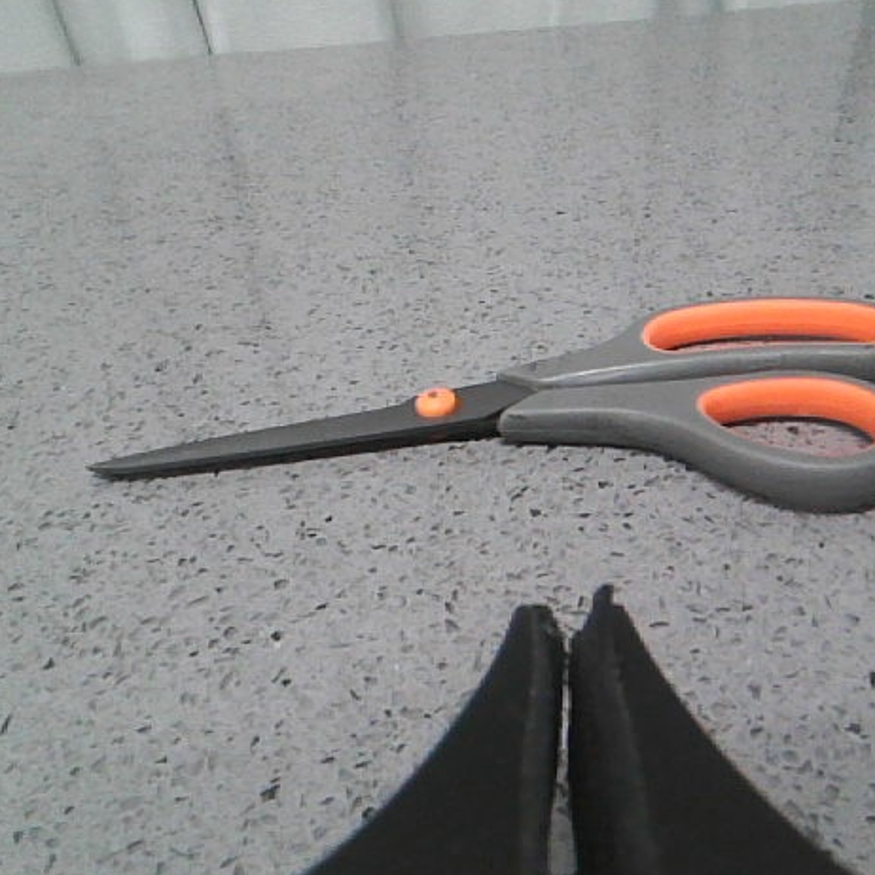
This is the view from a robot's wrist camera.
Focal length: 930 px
What's the distance from my viewpoint to the scissors @ (x=696, y=370)? Tell me briefly.
Answer:
That's 9.1 inches.
Need the left-right offset of the scissors @ (x=696, y=370) wrt the fingertips. Tell me briefly.
Answer:
I'd say 1.3 inches right.
